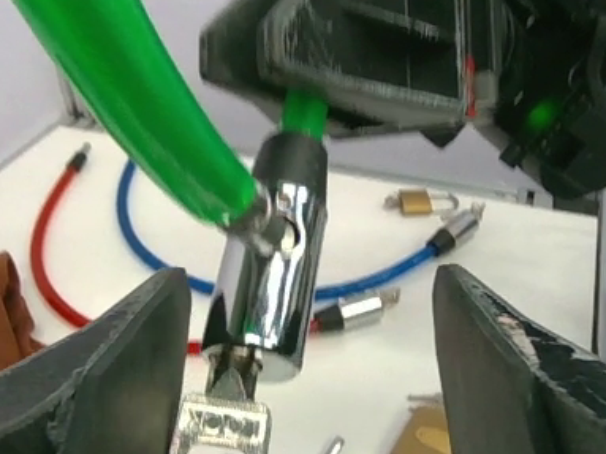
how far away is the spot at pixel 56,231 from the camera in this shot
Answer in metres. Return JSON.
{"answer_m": 0.754}

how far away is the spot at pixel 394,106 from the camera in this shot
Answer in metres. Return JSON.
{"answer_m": 0.192}

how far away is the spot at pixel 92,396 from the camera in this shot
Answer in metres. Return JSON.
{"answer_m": 0.086}

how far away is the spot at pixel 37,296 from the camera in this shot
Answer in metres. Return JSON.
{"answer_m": 0.671}

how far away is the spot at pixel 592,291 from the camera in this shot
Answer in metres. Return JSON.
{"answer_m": 0.638}

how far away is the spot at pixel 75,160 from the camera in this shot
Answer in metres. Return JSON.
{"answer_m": 0.844}

